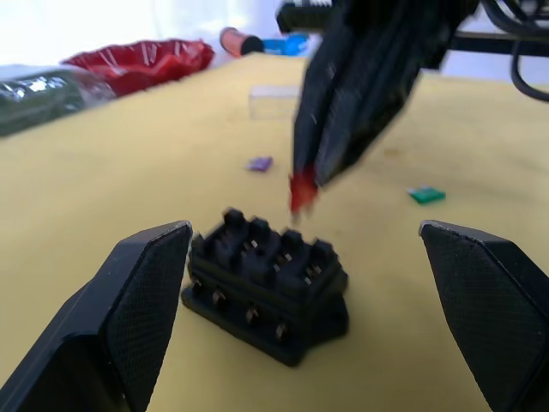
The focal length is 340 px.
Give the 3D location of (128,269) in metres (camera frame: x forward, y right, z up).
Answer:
(0.067, -0.029, -0.014)

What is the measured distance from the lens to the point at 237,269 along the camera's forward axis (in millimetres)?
149

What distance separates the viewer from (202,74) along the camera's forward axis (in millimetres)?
551

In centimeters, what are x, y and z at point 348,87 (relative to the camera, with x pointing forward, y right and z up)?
(11.0, 2.4, 3.7)

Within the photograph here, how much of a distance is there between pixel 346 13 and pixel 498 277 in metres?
0.102

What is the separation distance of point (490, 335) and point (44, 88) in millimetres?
491

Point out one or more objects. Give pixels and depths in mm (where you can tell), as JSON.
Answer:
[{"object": "clear cover", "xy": [274, 99]}, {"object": "purplish fuse", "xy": [258, 163], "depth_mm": 274}]

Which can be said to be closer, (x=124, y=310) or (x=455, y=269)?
(x=124, y=310)

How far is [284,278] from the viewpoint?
0.136 metres

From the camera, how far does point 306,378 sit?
5.17 inches

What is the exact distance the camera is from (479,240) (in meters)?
0.076

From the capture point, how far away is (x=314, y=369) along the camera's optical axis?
5.27 inches

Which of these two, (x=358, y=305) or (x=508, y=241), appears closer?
(x=508, y=241)

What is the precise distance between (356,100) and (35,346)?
0.324 feet

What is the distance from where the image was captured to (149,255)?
0.073 metres

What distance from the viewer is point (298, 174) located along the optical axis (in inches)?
4.34

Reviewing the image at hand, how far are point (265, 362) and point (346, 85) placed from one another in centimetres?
11.2

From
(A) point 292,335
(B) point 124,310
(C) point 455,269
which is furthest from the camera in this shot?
(A) point 292,335
